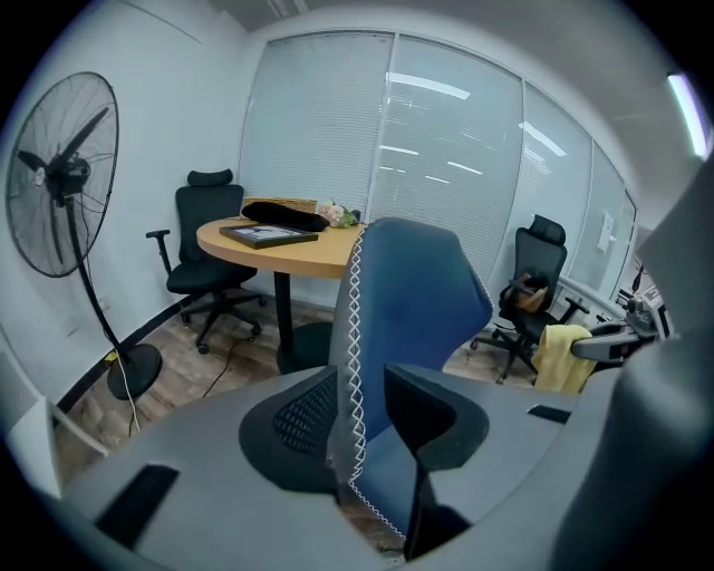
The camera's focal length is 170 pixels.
Estimate depth: the spot at (426, 134).
Answer: ~81.5 centimetres.
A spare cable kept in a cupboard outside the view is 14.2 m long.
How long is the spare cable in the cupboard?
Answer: 14.2 m
camera to the spot at (276, 160) distance pls
Answer: ~95.6 centimetres.
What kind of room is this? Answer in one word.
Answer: Office
Is the backrest at (420, 291) farther from the camera than the spot at (473, 354)?
Answer: No.
So how far away from us is the spot at (395, 228) in this picture?
Answer: ~17.7 centimetres.
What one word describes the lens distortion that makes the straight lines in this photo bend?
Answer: Fisheye
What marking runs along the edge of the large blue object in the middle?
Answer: White zigzag stitching
